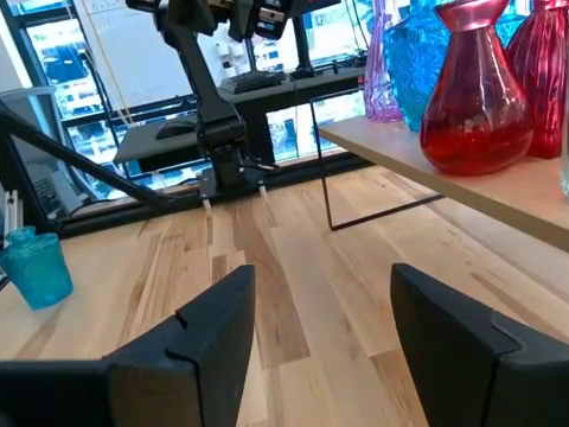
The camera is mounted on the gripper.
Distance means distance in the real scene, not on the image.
distance from point (281, 18) to point (65, 330) is roughly 17.4in
Along the camera's viewing axis, point (441, 339) is 3.0in out.
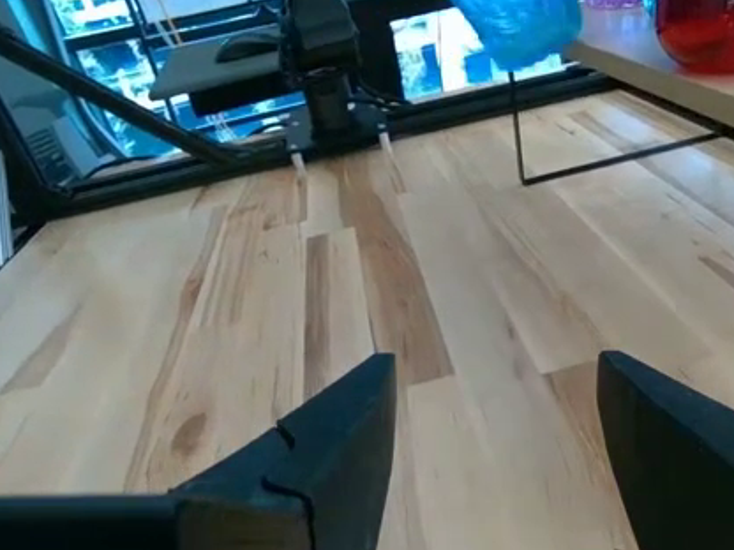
distance from point (36, 415) to point (657, 133) is roughly 22.8in
Along the camera's viewing axis, point (80, 300) is 20.7in out.
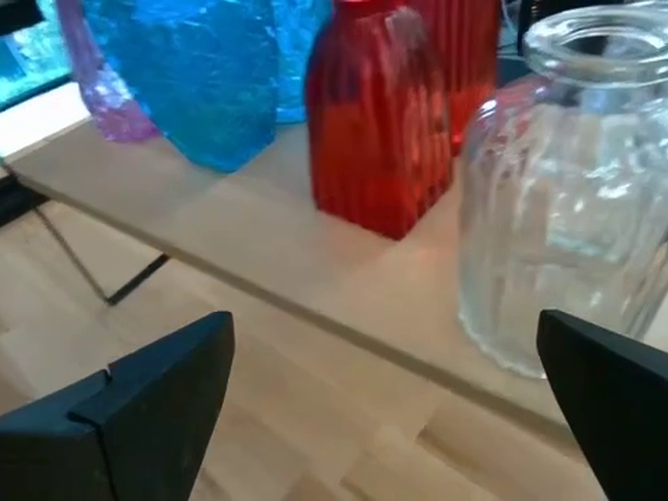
distance from point (369, 188) to point (535, 121) is roughly 3.5in
Along the camera's viewing axis, point (171, 49) is 8.2in out.
